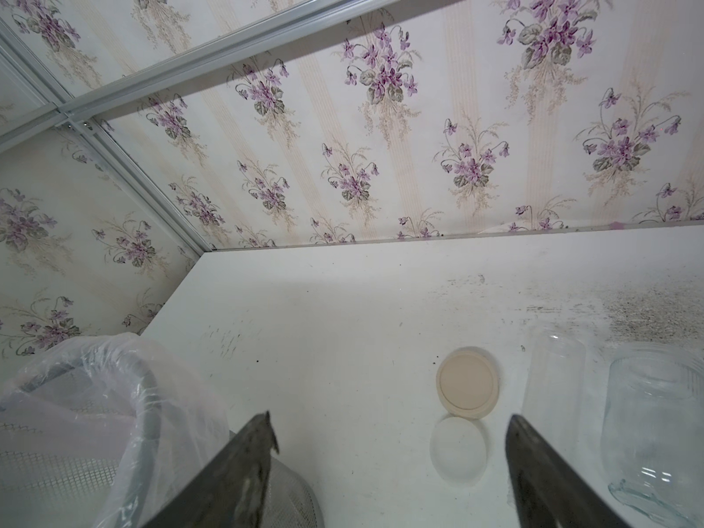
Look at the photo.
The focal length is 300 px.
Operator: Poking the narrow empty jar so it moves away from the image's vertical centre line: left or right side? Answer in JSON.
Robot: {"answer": "left"}
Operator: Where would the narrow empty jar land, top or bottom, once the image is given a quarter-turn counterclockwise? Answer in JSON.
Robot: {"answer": "top"}
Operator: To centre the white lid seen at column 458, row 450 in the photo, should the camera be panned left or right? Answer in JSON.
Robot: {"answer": "right"}
